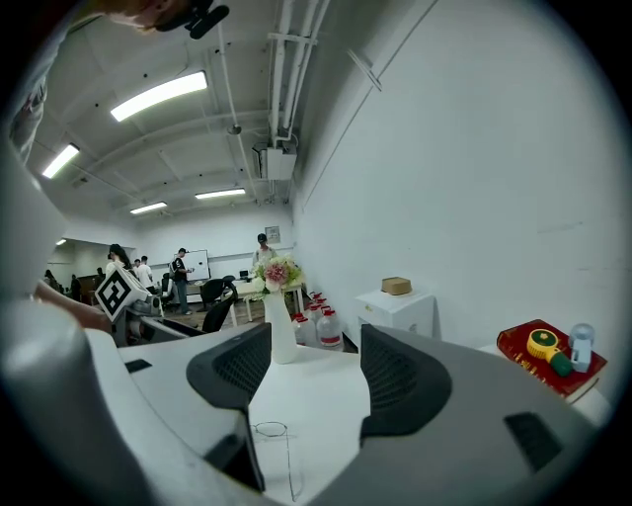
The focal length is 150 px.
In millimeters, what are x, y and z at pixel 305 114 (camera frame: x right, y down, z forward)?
(-150, -2399, 2061)

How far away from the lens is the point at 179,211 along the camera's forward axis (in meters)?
4.05

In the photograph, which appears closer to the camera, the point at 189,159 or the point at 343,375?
the point at 343,375

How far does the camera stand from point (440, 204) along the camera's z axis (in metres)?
0.53

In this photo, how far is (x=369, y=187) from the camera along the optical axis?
1019mm

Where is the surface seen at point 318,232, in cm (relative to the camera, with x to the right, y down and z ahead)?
(6.8, -30.5, 241.0)

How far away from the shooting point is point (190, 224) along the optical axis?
417.3cm

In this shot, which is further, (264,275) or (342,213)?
(342,213)

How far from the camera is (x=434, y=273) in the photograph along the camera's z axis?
0.59 meters

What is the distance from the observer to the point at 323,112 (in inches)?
61.05

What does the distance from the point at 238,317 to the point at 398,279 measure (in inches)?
130.98

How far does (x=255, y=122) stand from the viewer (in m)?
2.10

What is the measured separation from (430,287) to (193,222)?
237.01 inches

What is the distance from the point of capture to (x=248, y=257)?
187.45 inches

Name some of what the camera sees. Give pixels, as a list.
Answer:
- glasses (272, 432)

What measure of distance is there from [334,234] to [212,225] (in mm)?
4555

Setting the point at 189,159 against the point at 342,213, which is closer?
the point at 342,213

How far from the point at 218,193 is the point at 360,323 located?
4.11 metres
